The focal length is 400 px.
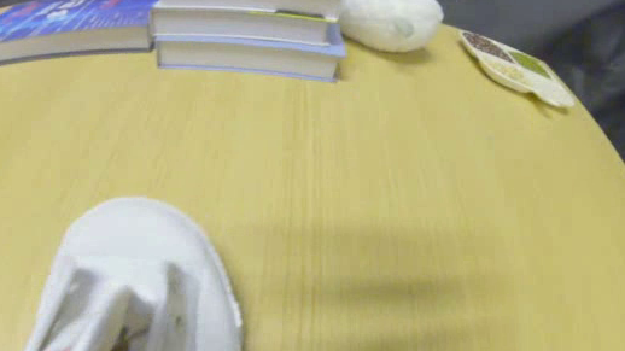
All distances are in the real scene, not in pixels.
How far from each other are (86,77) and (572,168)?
48.6 cm

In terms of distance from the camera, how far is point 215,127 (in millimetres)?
288

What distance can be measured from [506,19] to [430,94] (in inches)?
17.09

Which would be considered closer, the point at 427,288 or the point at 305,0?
the point at 427,288

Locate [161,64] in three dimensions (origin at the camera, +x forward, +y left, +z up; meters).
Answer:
(0.339, 0.133, 0.126)

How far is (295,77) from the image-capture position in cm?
35.3

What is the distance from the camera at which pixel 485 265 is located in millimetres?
241

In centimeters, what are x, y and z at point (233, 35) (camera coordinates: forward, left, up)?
(33.2, 6.4, 14.8)

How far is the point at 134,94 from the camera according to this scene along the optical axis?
1.007 ft

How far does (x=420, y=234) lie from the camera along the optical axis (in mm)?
248

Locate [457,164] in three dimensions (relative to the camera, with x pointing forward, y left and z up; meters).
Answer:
(0.308, -0.117, 0.016)

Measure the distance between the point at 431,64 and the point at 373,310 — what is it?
34.9cm

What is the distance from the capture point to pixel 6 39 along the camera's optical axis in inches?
12.71

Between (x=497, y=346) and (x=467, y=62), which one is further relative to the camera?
(x=467, y=62)

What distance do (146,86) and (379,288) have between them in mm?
265

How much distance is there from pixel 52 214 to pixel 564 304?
1.173 ft

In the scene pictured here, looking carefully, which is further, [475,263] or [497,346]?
[475,263]

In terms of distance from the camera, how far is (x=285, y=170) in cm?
26.6

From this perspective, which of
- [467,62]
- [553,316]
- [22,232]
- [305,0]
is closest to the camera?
[22,232]

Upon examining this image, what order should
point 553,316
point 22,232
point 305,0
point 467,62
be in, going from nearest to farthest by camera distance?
point 22,232, point 553,316, point 305,0, point 467,62

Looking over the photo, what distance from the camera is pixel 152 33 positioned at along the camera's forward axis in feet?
1.055

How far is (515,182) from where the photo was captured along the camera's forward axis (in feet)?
1.022
